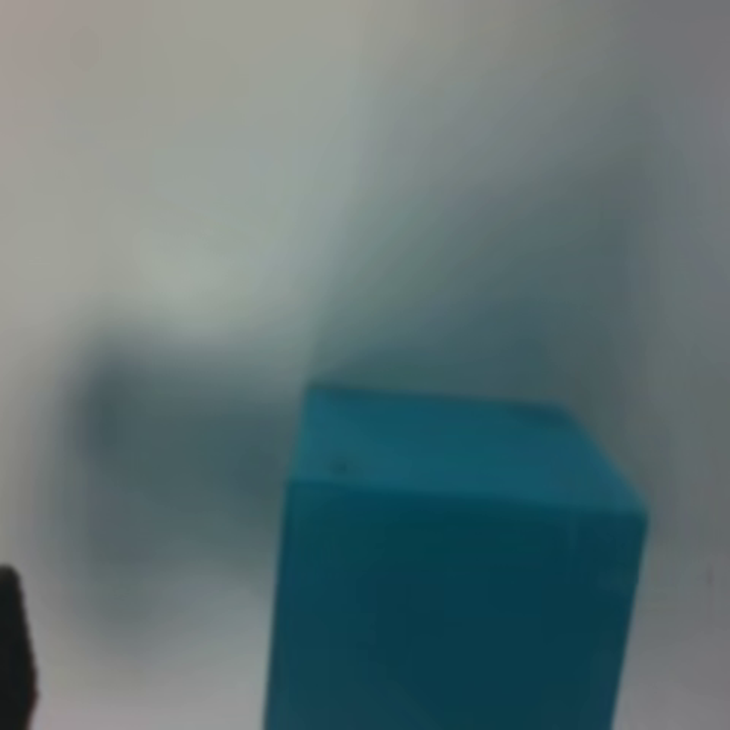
Operator: Does the hand have to go higher or lower in its camera image to point at the teal-blue block near [452, 561]? Answer in a sentence.
Robot: Pointing the TCP at the teal-blue block near [452, 561] means moving it in the image up.
Operator: how far is the teal-blue block near [452, 561] off the gripper centerline, left or right in inches? Answer in a sentence.
Robot: The sideways correction needed to align the end effector with the teal-blue block near [452, 561] is 0.3 inches to the right.
